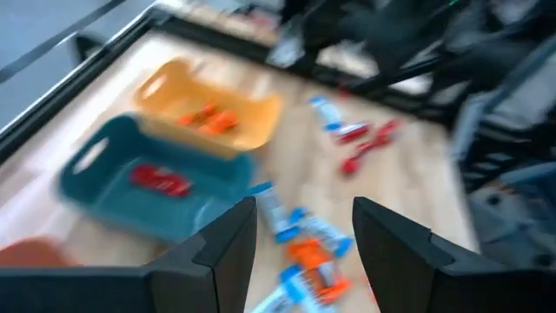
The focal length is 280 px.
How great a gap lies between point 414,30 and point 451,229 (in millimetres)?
392

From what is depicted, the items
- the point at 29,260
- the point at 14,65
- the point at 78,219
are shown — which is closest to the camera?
the point at 29,260

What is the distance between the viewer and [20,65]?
1.620m

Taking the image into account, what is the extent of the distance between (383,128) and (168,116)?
428mm

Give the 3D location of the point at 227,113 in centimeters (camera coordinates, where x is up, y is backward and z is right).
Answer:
(8.2, -50.6, -9.6)

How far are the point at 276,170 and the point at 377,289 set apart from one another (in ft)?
1.296

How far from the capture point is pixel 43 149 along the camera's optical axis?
40.0 cm

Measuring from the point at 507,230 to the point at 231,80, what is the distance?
64.34 inches

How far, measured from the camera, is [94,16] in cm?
205.9

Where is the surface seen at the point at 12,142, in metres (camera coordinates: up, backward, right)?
(0.023, -0.380, -0.366)

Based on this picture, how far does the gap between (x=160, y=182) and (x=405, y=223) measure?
37.6 cm

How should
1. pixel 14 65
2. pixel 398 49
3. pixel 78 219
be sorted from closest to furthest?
1. pixel 398 49
2. pixel 78 219
3. pixel 14 65

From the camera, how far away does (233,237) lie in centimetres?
7.2

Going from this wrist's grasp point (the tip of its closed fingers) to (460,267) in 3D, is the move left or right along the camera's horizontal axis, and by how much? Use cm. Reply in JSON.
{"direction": "right", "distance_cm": 2.7}

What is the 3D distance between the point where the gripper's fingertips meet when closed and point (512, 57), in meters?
0.258

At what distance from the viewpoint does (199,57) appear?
61.3 cm

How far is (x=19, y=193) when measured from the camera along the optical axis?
355mm

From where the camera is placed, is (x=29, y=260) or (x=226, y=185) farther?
(x=226, y=185)

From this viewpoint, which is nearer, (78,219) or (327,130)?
(78,219)

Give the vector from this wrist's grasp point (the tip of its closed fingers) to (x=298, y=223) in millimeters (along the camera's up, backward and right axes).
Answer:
(-76, -308, 17)

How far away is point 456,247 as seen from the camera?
0.218ft

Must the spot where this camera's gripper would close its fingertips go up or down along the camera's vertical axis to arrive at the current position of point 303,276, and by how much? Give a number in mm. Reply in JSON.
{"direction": "down", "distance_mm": 137}

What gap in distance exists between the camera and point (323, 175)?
498 mm

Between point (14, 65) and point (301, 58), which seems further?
point (14, 65)

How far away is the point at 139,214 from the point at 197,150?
0.114 m

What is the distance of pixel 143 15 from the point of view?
2.063 ft

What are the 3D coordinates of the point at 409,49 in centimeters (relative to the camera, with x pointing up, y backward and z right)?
(9.7, -24.5, 11.4)
